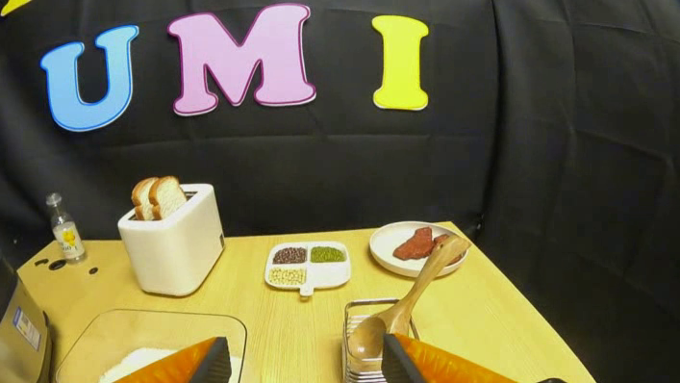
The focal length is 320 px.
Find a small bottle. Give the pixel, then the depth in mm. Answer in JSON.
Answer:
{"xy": [65, 229], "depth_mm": 489}

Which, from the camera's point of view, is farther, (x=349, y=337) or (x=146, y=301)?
(x=146, y=301)

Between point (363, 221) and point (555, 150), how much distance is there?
66.8 cm

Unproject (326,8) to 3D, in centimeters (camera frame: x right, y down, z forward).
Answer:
(-1.7, -55.9, 68.7)

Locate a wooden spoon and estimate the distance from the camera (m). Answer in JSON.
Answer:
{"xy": [401, 304], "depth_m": 0.312}

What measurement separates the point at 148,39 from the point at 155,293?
0.674 m

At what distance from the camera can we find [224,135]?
716 mm

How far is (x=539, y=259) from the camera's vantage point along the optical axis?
83.0 cm

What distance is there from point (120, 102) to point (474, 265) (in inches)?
36.54

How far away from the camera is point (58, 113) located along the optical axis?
524 mm

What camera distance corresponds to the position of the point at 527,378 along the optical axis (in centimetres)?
28.1

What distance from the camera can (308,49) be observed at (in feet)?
2.336

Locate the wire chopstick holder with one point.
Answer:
(368, 381)

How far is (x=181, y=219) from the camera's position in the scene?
17.97 inches

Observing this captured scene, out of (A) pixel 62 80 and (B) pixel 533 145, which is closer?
(A) pixel 62 80

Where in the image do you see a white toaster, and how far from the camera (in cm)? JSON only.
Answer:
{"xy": [170, 242], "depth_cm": 43.5}

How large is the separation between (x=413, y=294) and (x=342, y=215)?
586mm

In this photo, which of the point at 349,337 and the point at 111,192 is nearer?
the point at 349,337

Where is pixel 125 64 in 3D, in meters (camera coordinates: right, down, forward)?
(-0.517, -0.373, 0.564)

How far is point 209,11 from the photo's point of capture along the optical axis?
0.591 m

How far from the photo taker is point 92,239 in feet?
2.180
